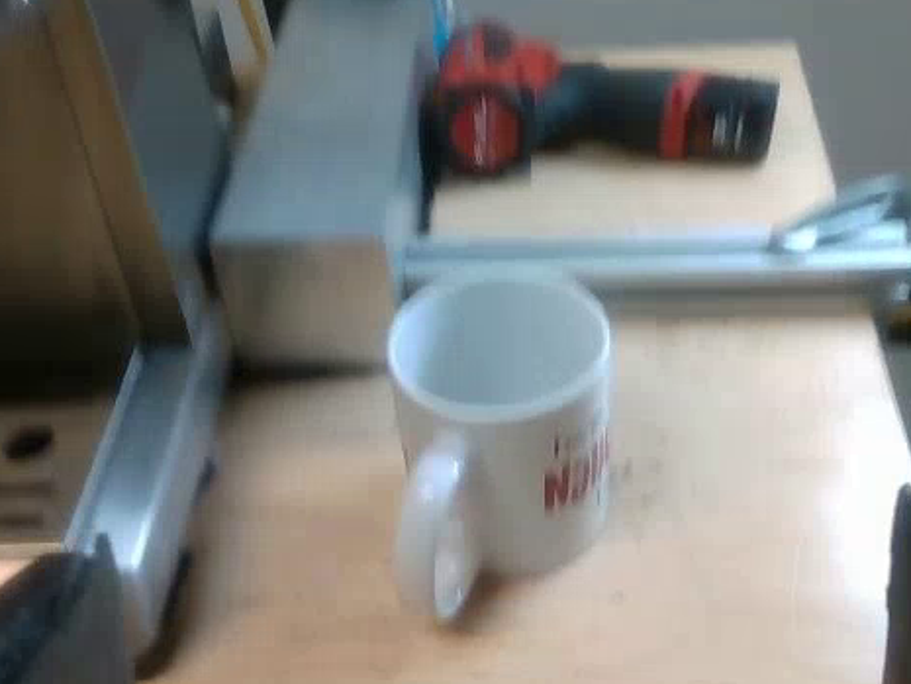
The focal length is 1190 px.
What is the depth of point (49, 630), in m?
0.09
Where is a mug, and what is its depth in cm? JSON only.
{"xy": [500, 428], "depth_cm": 40.5}
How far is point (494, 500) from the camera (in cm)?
43.0
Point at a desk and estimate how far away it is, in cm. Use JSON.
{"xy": [721, 663], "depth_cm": 43.3}
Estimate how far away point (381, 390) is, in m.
0.55
